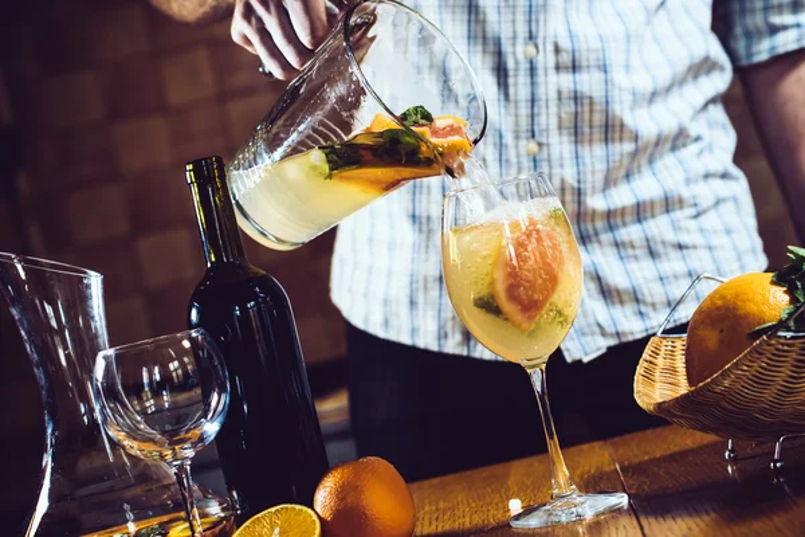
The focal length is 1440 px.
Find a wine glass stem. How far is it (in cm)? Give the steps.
Location: (550, 436)
Endpoints: (535, 364), (564, 497)
Apparent size = √((564 - 535)² + (497 - 364)²) = 136 px
Real size ≈ 9.1 cm
Distance = focal length · real size / apparent size = 1440 · 9.1 / 136 = 96.4 cm
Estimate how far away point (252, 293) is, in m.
1.019
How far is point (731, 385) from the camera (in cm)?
87.5
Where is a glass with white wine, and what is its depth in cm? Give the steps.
Location: (519, 302)
Endpoints: (493, 184), (570, 520)
Apparent size = √((570 - 493)² + (520 - 184)²) = 345 px
Real size ≈ 23.5 cm
Distance = focal length · real size / apparent size = 1440 · 23.5 / 345 = 98.1 cm
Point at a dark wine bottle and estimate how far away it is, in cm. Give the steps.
Location: (254, 361)
Endpoints: (205, 160), (286, 501)
Apparent size = √((286 - 205)² + (501 - 160)²) = 350 px
Real size ≈ 24.5 cm
Distance = focal length · real size / apparent size = 1440 · 24.5 / 350 = 100.8 cm
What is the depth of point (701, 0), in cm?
139.8
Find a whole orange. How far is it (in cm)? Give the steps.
Location: (730, 322)
Endpoints: (686, 369), (772, 274)
Apparent size = √((772 - 686)² + (369 - 274)²) = 128 px
Real size ≈ 8.2 cm
Distance = focal length · real size / apparent size = 1440 · 8.2 / 128 = 92.2 cm
